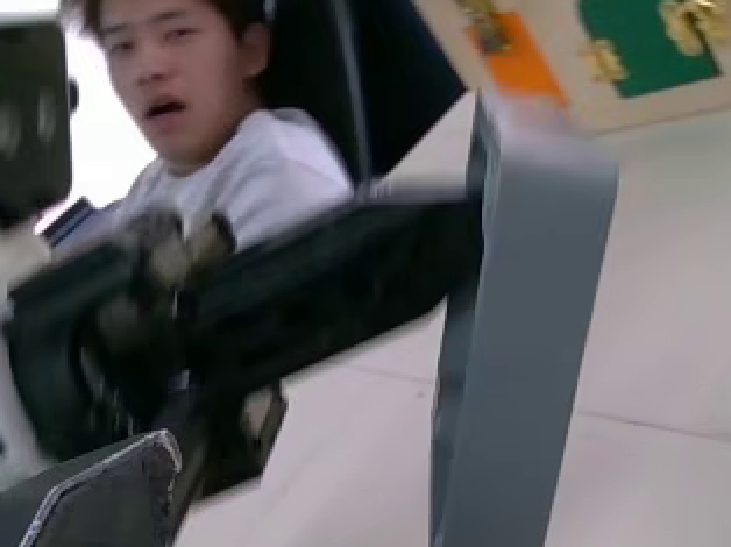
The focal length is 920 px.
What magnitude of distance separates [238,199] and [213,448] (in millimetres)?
769

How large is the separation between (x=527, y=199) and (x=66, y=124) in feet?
0.34

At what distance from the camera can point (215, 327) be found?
0.18 metres

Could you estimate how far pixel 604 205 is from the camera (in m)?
0.14

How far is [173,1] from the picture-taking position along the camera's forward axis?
3.263 feet

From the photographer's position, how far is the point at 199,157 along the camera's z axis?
104.5cm

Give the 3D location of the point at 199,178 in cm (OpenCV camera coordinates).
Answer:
(-17.8, -10.0, 101.3)

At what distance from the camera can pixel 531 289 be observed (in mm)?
139

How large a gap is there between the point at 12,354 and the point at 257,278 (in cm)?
4.9

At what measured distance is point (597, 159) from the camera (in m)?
0.14

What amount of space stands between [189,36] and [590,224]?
927 mm

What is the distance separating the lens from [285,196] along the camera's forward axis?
937mm

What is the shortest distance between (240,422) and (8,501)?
110 mm

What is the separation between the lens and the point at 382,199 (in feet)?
0.57

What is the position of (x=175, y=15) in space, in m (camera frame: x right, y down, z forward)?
(-0.197, -0.267, 0.997)

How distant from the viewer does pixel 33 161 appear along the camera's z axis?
0.605 feet

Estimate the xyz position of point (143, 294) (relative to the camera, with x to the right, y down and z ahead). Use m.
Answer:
(-0.042, 0.004, 0.174)

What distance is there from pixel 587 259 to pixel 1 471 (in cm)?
11.9
